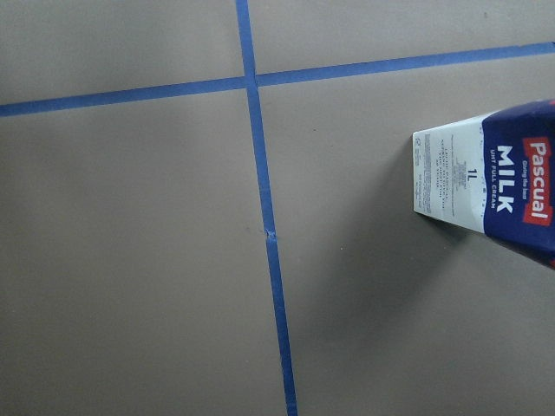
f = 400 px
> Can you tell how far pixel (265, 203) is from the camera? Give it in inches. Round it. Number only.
14
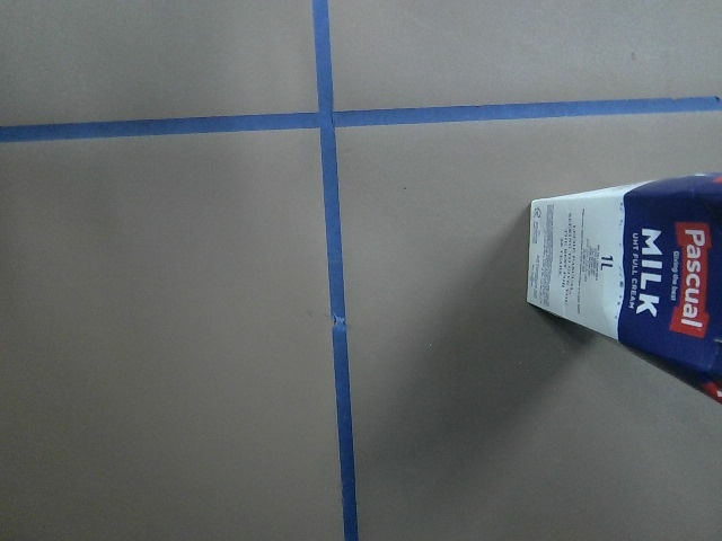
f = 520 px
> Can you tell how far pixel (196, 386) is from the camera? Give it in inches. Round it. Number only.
14
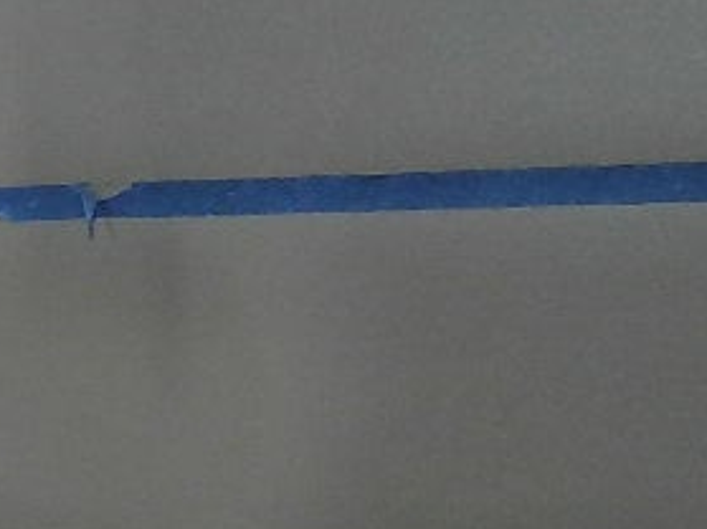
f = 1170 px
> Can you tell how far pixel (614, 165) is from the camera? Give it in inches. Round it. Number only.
11
